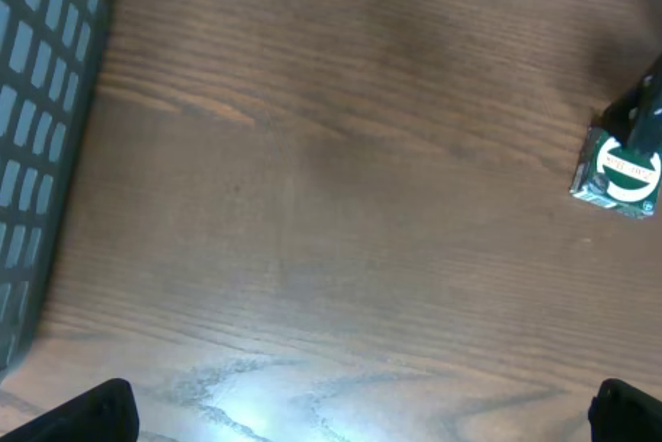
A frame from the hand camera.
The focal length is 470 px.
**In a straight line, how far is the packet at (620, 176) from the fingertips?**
36.6 centimetres, roughly.

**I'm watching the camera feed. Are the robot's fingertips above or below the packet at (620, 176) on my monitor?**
In the shot, the robot's fingertips are below the packet at (620, 176).

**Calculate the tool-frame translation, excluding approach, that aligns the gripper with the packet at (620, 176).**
Go 21.1 centimetres right and 4.8 centimetres down.

